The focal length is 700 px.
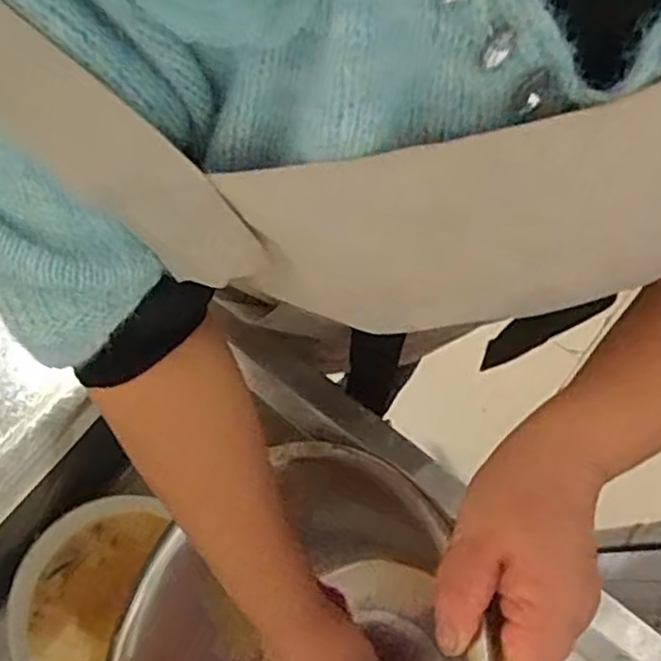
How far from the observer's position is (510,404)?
63.1cm

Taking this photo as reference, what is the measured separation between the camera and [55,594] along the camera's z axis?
0.546 meters

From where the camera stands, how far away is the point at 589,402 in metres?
0.336

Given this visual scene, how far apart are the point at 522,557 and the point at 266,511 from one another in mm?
130

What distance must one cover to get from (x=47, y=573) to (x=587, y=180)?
51.1 centimetres

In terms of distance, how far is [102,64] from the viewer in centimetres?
19.2

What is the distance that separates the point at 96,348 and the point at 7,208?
0.069 meters

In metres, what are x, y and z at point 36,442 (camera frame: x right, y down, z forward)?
(-0.207, 0.079, 0.460)

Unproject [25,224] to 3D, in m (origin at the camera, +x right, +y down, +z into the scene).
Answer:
(-0.116, -0.040, 0.253)

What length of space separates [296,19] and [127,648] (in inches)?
16.53

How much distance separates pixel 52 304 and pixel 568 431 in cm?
23.2

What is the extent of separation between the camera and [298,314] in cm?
46.1

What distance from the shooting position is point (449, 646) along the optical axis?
0.316 meters

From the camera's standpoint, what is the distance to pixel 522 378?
63.5cm

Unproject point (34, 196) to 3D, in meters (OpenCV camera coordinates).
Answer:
(-0.108, -0.049, 0.243)

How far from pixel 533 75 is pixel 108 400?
225 mm

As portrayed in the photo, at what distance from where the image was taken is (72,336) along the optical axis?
0.277 meters

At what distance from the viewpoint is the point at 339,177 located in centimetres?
22.6
